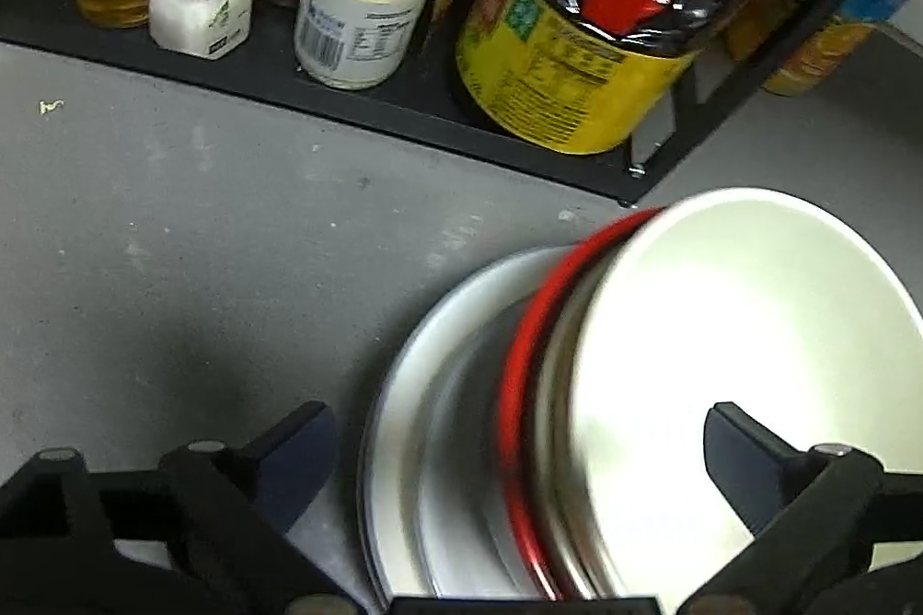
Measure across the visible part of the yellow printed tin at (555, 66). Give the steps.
True size ~ 8.9 cm
Edge pixels: (467, 17), (644, 116)
Size in the image = sqrt((644 - 467)**2 + (116 - 17)**2) = 203 px
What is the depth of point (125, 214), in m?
0.246
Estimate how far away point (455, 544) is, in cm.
20.5
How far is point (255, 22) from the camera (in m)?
0.297
